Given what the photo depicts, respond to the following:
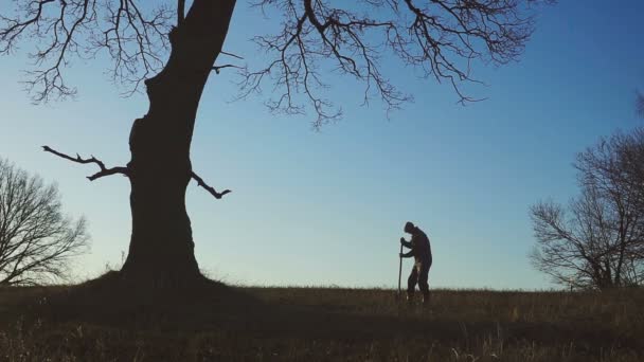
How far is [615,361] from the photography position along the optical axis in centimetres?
569

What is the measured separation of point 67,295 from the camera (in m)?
10.1

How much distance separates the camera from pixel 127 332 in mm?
7117

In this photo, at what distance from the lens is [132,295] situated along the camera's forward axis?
32.9 ft

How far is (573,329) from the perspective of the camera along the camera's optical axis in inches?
337

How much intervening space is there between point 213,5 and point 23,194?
2319 cm

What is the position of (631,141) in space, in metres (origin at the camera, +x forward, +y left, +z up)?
(25.00, -13.20, 1.69)

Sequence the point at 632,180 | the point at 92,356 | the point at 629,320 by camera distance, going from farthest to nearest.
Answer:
the point at 632,180 → the point at 629,320 → the point at 92,356

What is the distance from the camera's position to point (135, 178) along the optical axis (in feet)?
37.1

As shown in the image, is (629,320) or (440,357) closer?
(440,357)

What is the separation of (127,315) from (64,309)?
1.23m

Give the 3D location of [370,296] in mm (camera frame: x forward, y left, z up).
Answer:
(13992, -1149, -2765)

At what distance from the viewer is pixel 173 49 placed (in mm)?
11914

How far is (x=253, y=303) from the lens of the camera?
409 inches

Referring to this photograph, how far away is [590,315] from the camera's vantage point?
10555 millimetres

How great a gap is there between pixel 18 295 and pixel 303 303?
5645 millimetres

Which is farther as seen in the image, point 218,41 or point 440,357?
point 218,41

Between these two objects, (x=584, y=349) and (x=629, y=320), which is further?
(x=629, y=320)

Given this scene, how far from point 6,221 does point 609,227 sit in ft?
96.8

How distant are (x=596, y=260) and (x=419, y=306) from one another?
20.3 m

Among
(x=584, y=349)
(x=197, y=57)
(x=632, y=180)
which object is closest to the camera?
(x=584, y=349)

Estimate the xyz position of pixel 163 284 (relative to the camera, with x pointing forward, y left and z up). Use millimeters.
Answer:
(10430, 2814, -1835)

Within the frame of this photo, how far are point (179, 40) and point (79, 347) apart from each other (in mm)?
7157
